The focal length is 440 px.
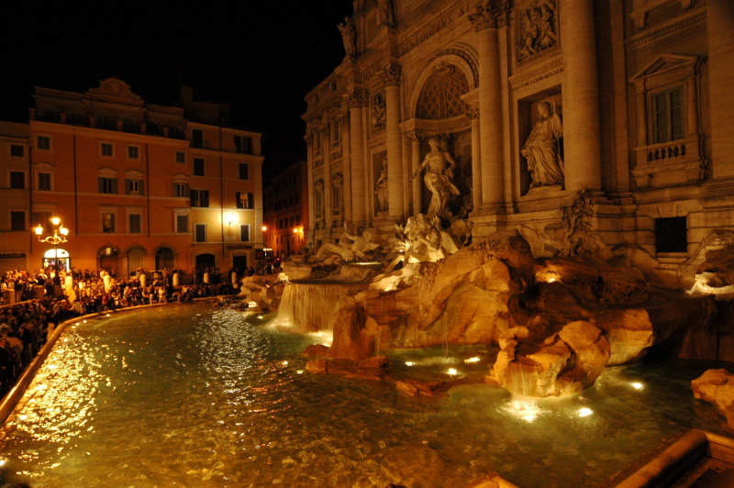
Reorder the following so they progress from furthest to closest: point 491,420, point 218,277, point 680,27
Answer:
point 218,277, point 680,27, point 491,420

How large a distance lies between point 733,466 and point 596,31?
11.8m

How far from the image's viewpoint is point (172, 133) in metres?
30.7

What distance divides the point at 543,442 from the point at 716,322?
543 cm

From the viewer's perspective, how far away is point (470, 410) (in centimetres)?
682

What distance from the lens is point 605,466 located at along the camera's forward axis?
521 centimetres

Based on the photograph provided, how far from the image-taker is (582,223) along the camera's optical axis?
11914mm

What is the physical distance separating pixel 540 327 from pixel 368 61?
1765 centimetres

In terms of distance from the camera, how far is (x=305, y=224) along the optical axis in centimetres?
4156

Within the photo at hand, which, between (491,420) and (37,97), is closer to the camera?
(491,420)

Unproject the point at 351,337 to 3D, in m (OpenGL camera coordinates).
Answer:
(-0.36, -2.19, -10.28)

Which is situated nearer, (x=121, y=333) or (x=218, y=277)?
(x=121, y=333)

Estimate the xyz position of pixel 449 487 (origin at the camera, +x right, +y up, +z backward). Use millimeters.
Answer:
(921, -2731, -4910)

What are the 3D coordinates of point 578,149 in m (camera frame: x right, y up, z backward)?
(5.95, 2.67, -12.33)

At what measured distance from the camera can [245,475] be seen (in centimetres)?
533

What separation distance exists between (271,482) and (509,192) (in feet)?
40.1

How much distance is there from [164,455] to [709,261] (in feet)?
36.6

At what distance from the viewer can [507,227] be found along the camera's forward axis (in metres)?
14.6

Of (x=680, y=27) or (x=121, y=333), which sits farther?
(x=121, y=333)

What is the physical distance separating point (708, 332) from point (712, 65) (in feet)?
20.7

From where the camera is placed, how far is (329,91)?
26.6 metres

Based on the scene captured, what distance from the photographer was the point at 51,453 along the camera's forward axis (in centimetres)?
604

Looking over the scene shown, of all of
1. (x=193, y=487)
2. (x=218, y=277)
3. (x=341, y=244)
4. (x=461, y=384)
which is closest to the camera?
(x=193, y=487)
